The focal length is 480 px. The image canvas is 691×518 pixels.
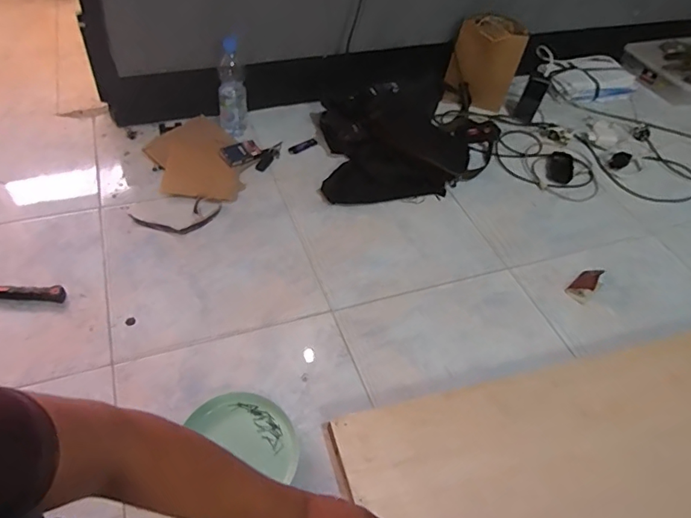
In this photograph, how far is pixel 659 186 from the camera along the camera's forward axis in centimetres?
127.8

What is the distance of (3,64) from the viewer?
1366 mm

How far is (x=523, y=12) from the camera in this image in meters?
1.382

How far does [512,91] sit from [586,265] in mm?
707

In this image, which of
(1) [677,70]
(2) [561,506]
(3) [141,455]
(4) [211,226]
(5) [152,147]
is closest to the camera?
(3) [141,455]

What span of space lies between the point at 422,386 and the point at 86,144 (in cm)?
98.1

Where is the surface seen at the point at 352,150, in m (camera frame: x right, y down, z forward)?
(0.014, -0.267, 1.172)

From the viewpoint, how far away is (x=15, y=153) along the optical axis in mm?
1101

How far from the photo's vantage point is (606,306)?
3.276 feet

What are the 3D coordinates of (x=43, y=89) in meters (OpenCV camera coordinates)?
(-0.848, -0.477, 1.279)

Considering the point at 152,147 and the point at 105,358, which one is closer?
the point at 105,358

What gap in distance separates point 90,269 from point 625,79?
5.341ft

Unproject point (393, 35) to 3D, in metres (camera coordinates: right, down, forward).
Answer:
(0.128, -0.603, 1.296)

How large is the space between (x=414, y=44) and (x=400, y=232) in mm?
625

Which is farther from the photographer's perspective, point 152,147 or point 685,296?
point 152,147

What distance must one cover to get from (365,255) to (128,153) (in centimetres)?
64.0

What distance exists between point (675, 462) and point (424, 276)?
48.5 cm

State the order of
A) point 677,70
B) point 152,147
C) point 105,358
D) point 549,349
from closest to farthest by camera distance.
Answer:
point 105,358
point 549,349
point 152,147
point 677,70

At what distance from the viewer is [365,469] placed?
680 millimetres

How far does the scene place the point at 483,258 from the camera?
3.359 ft

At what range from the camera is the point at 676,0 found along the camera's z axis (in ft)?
5.262

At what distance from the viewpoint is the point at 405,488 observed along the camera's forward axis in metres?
0.670

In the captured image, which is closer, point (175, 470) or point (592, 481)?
point (175, 470)
